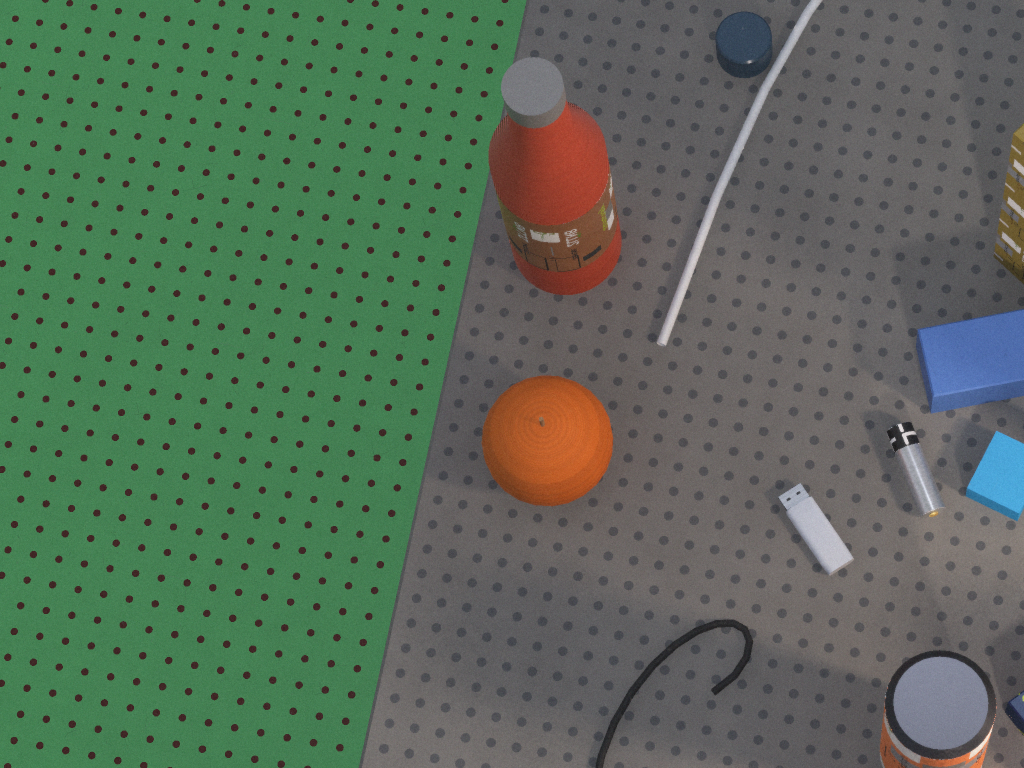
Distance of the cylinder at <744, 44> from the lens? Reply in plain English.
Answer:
The z-distance from the camera to the cylinder at <744, 44> is 1.80 m.
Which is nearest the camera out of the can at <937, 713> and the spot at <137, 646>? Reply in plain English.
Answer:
Comparing the can at <937, 713> with the spot at <137, 646>, the nearer to the camera is the can at <937, 713>.
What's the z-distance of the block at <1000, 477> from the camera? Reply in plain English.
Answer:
The block at <1000, 477> has a depth from the camera of 1.73 m.
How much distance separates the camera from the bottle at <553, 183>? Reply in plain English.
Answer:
Measured from the camera, the bottle at <553, 183> is 1.65 m away.
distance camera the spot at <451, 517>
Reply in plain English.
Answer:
Relative to the camera, the spot at <451, 517> sits at a depth of 1.77 m.
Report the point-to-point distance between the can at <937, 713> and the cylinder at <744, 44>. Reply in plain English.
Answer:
Taking depth into account, the can at <937, 713> and the cylinder at <744, 44> are 0.42 m apart.
